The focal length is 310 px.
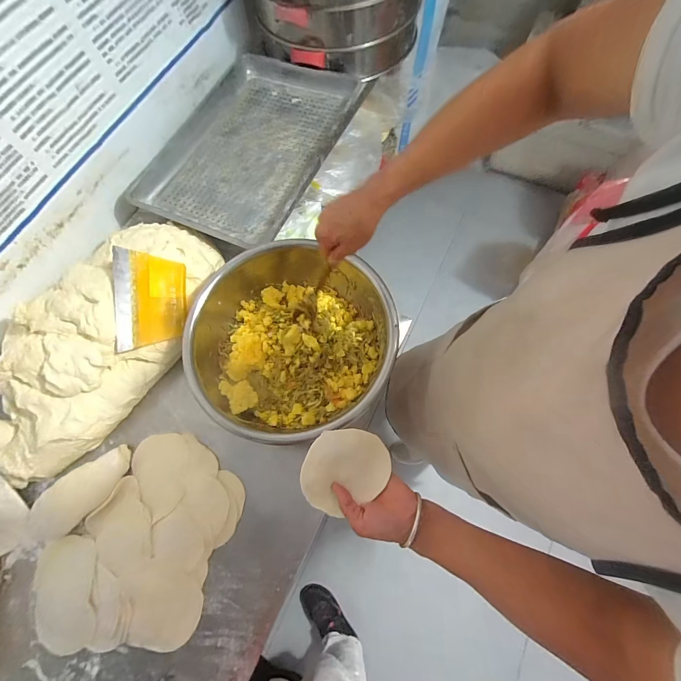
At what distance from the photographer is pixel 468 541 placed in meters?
0.35

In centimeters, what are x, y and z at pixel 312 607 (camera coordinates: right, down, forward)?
(-10.1, 95.6, 110.2)

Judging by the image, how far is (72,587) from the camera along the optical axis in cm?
55.7

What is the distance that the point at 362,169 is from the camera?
108.0 centimetres

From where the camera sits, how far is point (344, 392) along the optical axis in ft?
1.86

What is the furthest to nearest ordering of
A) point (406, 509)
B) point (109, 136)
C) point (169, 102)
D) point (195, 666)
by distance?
point (169, 102)
point (109, 136)
point (195, 666)
point (406, 509)

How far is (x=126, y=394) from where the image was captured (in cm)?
62.2

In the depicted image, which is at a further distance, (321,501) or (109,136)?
(109,136)

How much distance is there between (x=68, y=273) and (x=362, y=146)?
940 mm

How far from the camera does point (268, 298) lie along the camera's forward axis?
662mm

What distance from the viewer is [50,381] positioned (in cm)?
55.9

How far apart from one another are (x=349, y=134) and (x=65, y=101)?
0.86 metres

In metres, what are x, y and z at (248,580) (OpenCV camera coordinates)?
(-0.162, 0.422, 0.541)

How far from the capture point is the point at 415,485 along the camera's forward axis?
125.1 centimetres

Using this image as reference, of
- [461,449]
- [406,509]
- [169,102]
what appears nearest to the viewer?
[406,509]

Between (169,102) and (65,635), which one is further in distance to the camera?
(169,102)

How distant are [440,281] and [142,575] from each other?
5.917 feet

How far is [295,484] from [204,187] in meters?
0.77

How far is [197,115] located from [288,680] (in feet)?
5.85

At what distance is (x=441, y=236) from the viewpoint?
185.3cm

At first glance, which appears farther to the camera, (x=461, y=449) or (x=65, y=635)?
(x=65, y=635)

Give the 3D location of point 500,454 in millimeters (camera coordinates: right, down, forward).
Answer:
(184, 131, 354)

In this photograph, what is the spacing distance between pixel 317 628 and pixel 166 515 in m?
0.86
